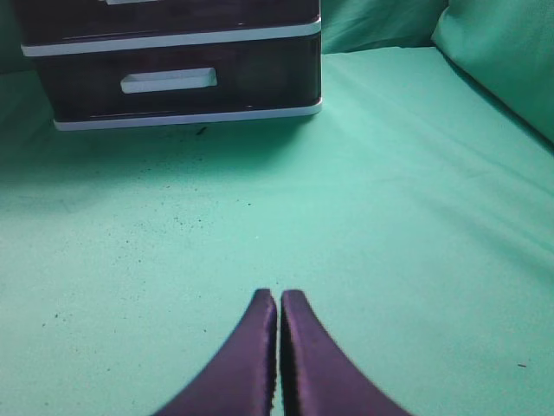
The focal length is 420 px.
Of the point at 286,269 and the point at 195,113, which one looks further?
the point at 195,113

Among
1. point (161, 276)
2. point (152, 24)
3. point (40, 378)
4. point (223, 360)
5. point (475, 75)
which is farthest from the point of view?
point (475, 75)

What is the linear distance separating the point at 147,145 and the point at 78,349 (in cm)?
25.2

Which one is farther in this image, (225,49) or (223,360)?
(225,49)

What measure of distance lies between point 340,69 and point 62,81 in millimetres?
344

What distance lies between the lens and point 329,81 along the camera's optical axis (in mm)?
551

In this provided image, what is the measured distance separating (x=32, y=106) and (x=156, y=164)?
28.2 centimetres

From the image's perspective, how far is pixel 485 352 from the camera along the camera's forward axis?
0.235 m

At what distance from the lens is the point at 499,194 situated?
1.106ft

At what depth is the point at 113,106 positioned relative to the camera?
0.498 m

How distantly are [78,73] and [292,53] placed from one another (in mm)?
240

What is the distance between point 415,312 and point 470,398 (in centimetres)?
5.5

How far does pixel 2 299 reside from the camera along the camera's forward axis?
307 mm

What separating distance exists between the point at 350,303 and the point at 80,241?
0.223 meters

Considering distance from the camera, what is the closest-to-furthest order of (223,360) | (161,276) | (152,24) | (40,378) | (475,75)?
(223,360), (40,378), (161,276), (152,24), (475,75)

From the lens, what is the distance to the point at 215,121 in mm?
495

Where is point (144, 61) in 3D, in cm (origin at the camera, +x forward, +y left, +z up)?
(46.2, 14.6, 14.2)

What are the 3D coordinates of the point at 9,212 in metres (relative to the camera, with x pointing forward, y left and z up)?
(0.393, 0.247, -0.019)

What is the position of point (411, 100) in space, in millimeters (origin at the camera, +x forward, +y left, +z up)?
(488, -152, 105)

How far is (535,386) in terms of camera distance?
217 mm

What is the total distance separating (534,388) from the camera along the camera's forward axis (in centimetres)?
21.6

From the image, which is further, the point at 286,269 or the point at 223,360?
the point at 286,269

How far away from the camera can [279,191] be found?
374 millimetres
